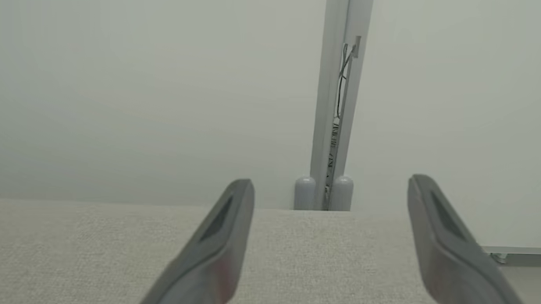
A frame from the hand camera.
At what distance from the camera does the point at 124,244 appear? 0.349m
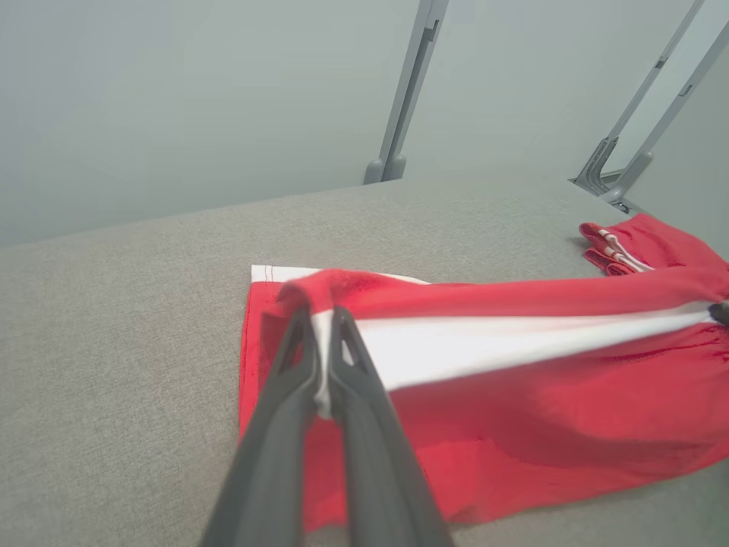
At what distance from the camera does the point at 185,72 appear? 0.475m
